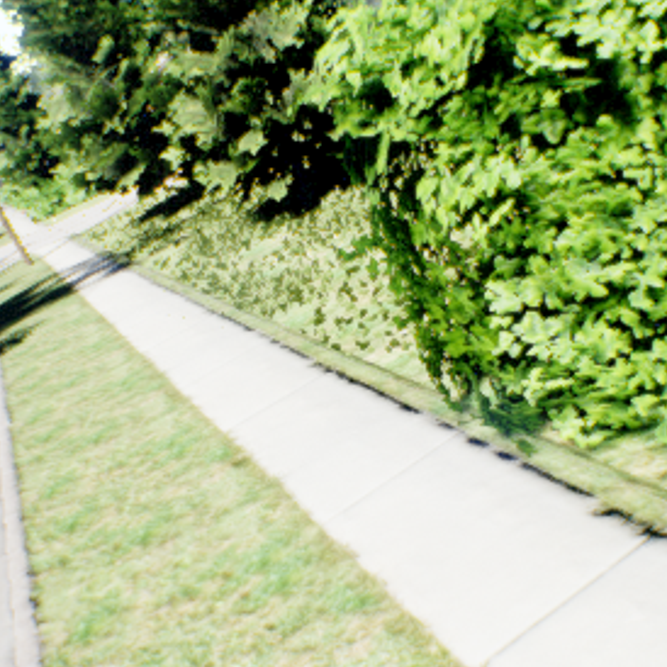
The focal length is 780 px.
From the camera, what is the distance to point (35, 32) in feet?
69.8

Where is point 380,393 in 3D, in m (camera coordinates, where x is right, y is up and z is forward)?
(0.40, -0.51, 6.51)

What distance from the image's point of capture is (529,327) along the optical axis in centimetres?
421

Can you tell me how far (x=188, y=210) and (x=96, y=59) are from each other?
4684 mm

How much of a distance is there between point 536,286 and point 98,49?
2102cm

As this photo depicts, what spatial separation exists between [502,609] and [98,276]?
16059mm

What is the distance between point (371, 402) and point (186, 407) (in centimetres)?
247

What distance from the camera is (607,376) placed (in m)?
4.29

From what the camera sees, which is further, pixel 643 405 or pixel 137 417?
pixel 137 417

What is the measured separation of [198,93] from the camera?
1324cm

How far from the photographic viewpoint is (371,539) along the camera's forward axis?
15.5 feet

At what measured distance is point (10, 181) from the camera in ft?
153

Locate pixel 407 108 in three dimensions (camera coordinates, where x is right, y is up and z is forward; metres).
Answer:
(0.40, 1.21, 4.26)

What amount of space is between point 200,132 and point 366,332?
8.03 meters

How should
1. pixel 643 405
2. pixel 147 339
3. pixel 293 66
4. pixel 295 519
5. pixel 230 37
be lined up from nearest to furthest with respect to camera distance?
pixel 643 405 → pixel 295 519 → pixel 147 339 → pixel 230 37 → pixel 293 66

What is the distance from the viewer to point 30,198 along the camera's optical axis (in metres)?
44.5

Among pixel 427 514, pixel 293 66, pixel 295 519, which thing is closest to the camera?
pixel 427 514

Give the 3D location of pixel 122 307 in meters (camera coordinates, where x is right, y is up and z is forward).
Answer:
(-3.76, 0.43, 13.92)

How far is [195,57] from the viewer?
565 inches

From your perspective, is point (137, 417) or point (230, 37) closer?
point (137, 417)

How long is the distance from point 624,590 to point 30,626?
4.02m

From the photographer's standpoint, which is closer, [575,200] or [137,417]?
[575,200]

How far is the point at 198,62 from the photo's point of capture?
14303 millimetres
